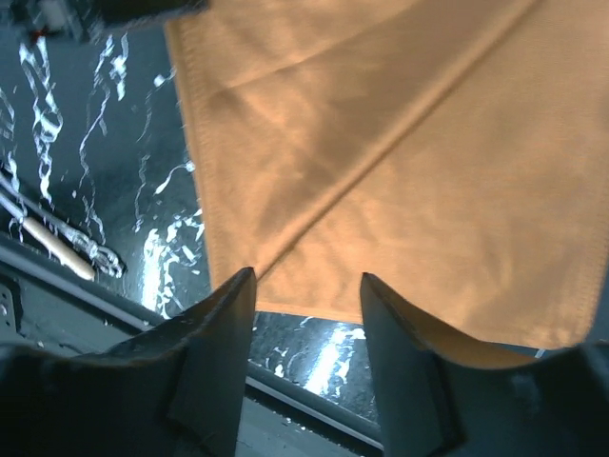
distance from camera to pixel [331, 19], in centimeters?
Approximately 19.5 centimeters
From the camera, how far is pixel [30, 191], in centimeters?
Approximately 31.9 centimeters
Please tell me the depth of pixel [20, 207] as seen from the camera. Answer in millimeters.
Approximately 326 millimeters
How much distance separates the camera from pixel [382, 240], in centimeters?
Approximately 23.3 centimeters
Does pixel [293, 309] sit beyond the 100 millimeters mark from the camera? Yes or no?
Yes
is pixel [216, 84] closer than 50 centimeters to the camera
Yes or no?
Yes
